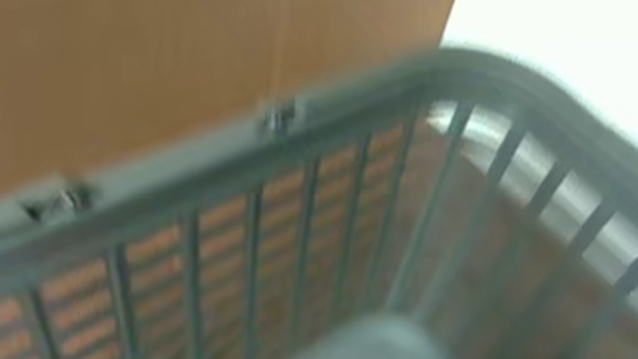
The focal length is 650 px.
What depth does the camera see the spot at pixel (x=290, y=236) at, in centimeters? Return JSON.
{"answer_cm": 36}
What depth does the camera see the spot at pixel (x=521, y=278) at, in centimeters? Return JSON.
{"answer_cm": 41}
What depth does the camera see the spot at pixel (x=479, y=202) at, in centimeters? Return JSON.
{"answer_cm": 41}
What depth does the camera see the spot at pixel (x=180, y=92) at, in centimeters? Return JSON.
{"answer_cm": 48}
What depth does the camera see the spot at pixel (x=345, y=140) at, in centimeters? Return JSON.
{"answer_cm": 33}
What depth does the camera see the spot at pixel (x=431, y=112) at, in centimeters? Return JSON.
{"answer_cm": 37}
